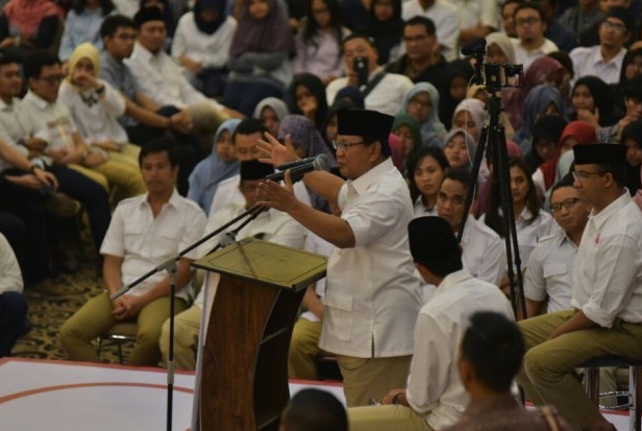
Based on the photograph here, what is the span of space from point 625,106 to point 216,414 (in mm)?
7264

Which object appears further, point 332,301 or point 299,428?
point 332,301

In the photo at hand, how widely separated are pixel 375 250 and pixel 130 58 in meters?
9.64

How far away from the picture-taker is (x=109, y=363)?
13667 millimetres

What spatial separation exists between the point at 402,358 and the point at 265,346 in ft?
1.98

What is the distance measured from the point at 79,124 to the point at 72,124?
0.43m

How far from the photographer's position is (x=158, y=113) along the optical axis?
18.9 m

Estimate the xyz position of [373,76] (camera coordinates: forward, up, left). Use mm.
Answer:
(18242, 928, -352)

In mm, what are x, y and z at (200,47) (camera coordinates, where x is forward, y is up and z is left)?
(20621, 1270, 911)

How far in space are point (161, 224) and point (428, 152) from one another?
147 cm

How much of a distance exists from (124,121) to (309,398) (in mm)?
12826

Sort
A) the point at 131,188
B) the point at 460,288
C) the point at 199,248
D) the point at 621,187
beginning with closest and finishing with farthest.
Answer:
the point at 460,288 < the point at 621,187 < the point at 199,248 < the point at 131,188

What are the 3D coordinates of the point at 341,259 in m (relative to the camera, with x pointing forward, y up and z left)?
(9.97, -0.16, -0.07)

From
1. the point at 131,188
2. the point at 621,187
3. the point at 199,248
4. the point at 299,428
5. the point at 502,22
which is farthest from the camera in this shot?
the point at 502,22

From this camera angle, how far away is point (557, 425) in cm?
655

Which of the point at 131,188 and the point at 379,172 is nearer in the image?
the point at 379,172

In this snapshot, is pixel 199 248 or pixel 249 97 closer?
pixel 199 248

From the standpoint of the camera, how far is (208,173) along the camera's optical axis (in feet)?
52.3

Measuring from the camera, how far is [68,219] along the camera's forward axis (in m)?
17.8

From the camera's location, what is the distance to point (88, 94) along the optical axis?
17.9m

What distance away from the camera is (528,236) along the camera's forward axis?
45.4 feet

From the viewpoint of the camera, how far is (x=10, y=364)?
13035 mm

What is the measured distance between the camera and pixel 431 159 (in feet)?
46.4
